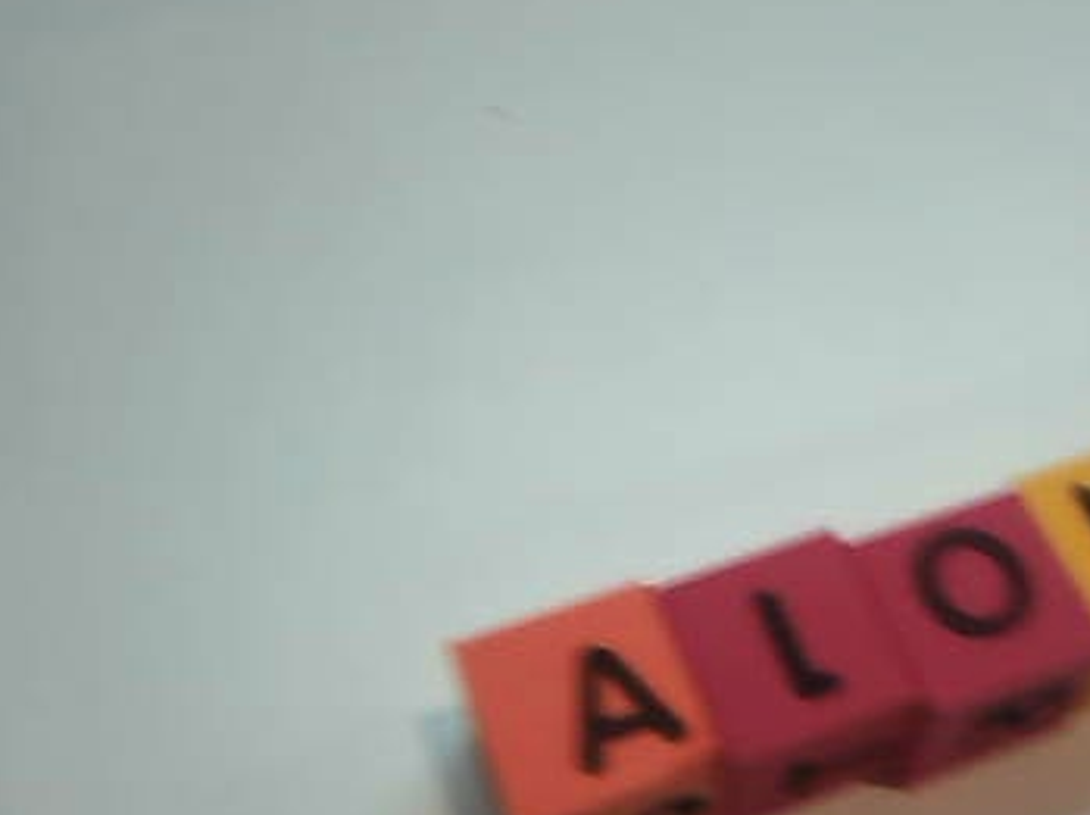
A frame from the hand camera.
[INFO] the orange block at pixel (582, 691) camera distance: 337mm
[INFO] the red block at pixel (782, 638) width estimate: 48mm
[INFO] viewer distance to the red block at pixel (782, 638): 348mm
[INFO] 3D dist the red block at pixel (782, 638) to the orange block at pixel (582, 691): 51mm
